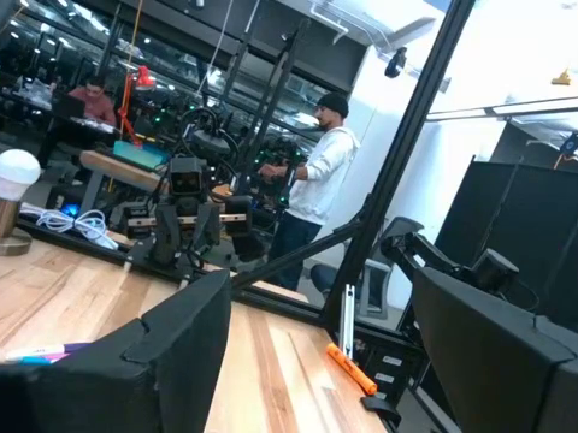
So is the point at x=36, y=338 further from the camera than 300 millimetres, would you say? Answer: yes
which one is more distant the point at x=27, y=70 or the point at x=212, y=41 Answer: the point at x=212, y=41
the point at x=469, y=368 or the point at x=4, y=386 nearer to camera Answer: the point at x=4, y=386
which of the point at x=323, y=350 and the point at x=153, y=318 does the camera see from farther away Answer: the point at x=323, y=350
